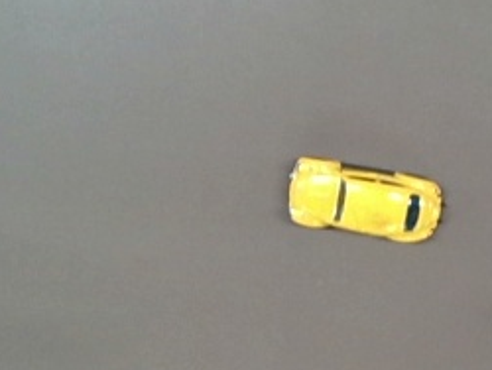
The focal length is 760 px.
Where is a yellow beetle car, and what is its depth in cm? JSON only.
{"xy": [376, 203], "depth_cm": 51.4}
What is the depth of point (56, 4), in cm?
53.5
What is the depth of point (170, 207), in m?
0.559
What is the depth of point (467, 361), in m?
0.568
